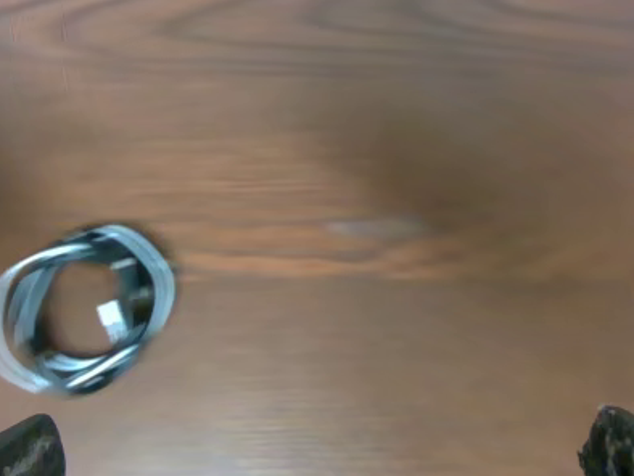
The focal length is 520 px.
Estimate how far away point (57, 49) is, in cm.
48.6
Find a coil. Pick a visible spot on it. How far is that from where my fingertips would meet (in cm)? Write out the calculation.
Where the fingertips would meet: pixel (312, 469), depth ≈ 9.5 cm
Coil: pixel (41, 369), depth ≈ 40.6 cm
Forward = object depth − fingertip depth = 40.6 − 9.5 = 31.1 cm
Right of the fingertips ≈ -21.3 cm
Down from the fingertips ≈ 3.7 cm
Total distance = √(forward² + right² + down²) = √(31.1² + (-21.3)² + 3.7²) = 37.9 cm
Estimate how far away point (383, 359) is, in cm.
41.4
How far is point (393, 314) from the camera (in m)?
0.42
